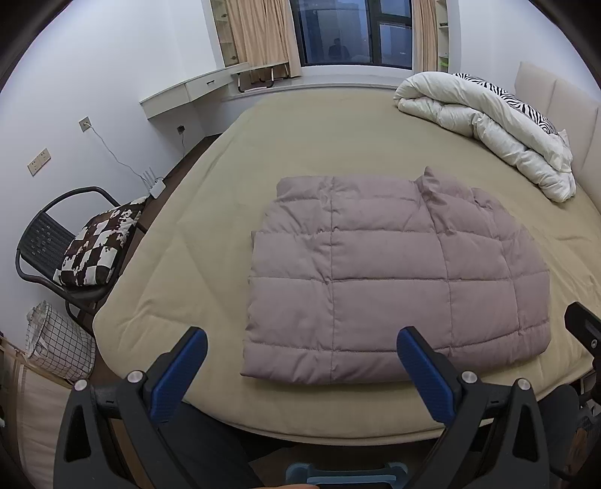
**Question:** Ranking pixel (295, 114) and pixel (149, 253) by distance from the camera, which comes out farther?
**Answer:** Pixel (295, 114)

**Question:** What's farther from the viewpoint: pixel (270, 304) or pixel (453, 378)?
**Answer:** Pixel (270, 304)

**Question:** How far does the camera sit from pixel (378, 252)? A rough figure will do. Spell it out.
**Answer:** Two hundred sixty-five millimetres

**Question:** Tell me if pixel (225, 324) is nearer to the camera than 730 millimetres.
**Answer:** Yes

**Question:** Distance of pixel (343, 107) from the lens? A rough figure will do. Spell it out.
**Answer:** Eight hundred eighty-six millimetres

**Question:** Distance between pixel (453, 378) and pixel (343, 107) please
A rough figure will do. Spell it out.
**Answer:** One thousand one hundred sixteen millimetres

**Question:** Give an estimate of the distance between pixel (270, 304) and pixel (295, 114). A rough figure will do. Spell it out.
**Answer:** Nine hundred fourteen millimetres

